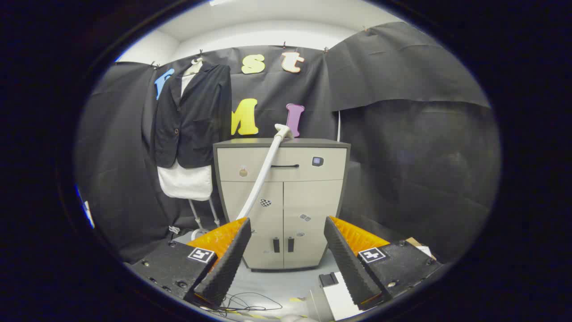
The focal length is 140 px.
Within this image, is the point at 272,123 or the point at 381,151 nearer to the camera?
the point at 381,151

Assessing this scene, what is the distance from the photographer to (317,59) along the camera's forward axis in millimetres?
921

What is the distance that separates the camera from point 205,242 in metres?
0.082

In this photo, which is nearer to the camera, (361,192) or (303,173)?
(303,173)

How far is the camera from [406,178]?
0.564 metres

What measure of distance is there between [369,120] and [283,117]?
25.35 inches

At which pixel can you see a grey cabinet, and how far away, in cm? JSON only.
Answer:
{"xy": [282, 201], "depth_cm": 57.4}

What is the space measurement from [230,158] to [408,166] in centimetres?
83.5

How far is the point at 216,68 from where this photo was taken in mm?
513

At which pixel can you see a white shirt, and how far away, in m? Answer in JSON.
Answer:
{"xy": [185, 181], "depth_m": 0.551}

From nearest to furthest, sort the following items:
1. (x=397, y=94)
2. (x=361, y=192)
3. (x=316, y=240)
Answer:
(x=397, y=94) → (x=316, y=240) → (x=361, y=192)

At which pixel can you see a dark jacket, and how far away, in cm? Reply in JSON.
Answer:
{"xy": [192, 118], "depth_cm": 52.1}

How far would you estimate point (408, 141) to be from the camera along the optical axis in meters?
0.531

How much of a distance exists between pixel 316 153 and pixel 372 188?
1.814 feet

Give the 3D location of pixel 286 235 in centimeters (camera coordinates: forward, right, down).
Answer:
(62.1, -1.7, 40.9)

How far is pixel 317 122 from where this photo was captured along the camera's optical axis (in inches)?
43.21

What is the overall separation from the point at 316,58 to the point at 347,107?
66.8cm

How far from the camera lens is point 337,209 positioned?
618 millimetres

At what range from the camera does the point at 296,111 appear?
1.082 m

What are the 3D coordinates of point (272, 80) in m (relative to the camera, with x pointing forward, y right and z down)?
(0.981, -0.140, -0.766)
